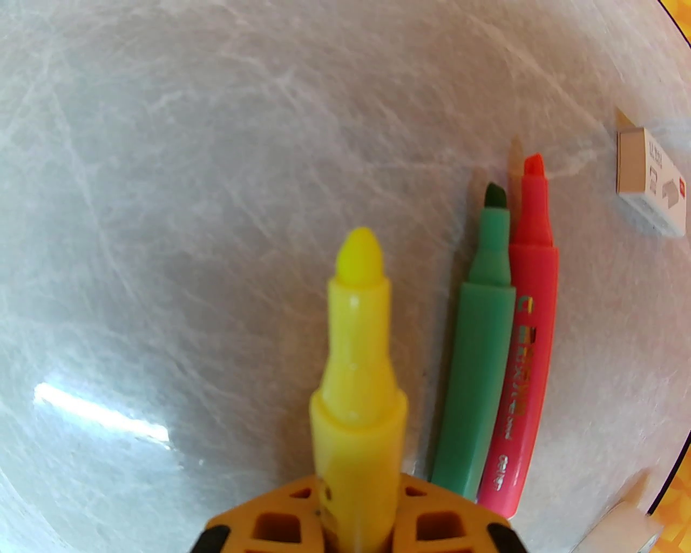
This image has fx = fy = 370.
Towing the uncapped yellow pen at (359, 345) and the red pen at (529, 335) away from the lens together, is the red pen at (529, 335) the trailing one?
no

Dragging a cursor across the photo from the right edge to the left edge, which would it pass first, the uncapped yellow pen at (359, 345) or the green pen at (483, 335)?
the green pen

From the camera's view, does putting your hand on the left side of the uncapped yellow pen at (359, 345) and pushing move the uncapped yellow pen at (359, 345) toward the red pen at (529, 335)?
yes

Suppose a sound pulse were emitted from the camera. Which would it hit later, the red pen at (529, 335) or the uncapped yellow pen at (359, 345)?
the red pen

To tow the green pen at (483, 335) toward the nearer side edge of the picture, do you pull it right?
yes

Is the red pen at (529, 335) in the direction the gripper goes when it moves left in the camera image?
no

